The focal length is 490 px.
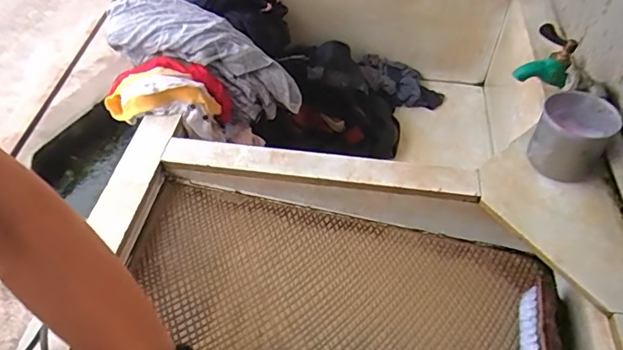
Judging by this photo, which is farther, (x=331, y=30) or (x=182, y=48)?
(x=331, y=30)

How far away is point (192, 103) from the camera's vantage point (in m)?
0.597

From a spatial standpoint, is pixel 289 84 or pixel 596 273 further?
pixel 289 84

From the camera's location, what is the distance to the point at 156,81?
57.9 centimetres

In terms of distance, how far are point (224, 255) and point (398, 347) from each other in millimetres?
198

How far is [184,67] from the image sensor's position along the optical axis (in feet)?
2.004

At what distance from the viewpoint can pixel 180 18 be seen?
1.999 feet

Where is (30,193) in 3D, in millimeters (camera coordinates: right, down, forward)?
(-178, 12, 304)

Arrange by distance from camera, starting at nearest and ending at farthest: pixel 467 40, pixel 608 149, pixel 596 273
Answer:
1. pixel 596 273
2. pixel 608 149
3. pixel 467 40

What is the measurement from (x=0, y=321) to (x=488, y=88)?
1333mm

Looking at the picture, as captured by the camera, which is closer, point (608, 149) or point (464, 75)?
point (608, 149)

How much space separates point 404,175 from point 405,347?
178 mm

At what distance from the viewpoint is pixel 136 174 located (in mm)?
531

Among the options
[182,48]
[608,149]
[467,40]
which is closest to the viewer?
[608,149]

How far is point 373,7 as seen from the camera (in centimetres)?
93.6

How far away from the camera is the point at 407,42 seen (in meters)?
0.986

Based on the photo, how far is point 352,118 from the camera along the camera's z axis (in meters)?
0.844

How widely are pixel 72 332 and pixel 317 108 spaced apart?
0.587 meters

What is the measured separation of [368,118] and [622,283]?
18.66 inches

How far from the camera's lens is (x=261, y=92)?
0.652 meters

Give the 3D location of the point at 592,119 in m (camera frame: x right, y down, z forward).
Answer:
(0.303, -0.060, 0.540)

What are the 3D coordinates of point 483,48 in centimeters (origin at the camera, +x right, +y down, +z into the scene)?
(32.8, -24.2, 95.0)

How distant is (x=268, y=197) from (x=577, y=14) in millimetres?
559
